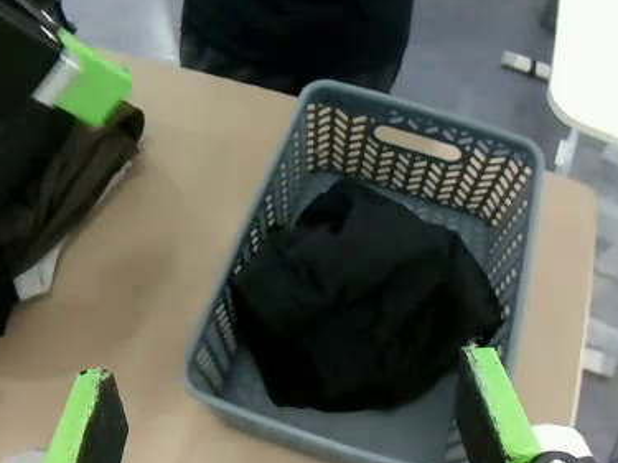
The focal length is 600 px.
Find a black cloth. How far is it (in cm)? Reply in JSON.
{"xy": [358, 303], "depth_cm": 42.9}
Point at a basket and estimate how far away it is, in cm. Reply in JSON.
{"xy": [468, 177], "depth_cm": 56.8}
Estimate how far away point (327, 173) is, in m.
0.63
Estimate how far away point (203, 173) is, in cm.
62.5
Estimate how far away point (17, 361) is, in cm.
50.7
